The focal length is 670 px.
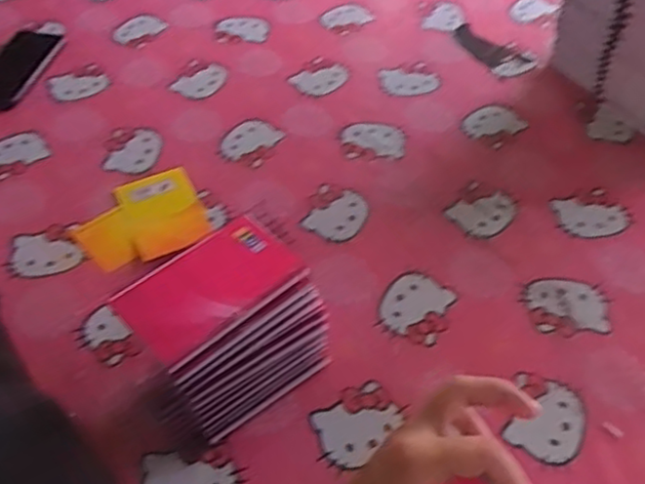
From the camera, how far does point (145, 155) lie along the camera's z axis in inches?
33.71

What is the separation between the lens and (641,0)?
0.775m

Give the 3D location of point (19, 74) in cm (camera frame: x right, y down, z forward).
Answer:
(-42.1, -23.3, 96.4)

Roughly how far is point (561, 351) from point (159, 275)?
1.258ft

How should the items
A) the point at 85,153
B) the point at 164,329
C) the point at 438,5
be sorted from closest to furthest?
the point at 164,329, the point at 85,153, the point at 438,5

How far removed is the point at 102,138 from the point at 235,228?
410 mm

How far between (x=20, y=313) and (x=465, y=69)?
0.643m

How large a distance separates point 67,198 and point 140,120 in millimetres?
157

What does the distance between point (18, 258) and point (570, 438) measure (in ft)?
1.943

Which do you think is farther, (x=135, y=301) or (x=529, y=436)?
(x=529, y=436)

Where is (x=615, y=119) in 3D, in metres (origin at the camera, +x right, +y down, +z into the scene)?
(0.381, -0.160, 0.857)

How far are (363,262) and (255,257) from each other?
0.681 ft

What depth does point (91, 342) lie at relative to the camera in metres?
0.676

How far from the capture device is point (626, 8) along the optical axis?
797mm

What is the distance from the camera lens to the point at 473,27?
1.014 metres

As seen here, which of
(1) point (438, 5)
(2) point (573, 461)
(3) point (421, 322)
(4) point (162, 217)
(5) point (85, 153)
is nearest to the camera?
(2) point (573, 461)

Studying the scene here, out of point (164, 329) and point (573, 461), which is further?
point (573, 461)

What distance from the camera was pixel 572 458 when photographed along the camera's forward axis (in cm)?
57.6

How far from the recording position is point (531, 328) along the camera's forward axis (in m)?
0.664

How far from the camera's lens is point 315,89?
93.9 cm

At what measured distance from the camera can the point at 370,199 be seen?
789 mm

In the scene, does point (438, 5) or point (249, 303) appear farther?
point (438, 5)

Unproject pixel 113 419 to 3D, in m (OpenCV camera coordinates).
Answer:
(-0.179, 0.152, 0.590)
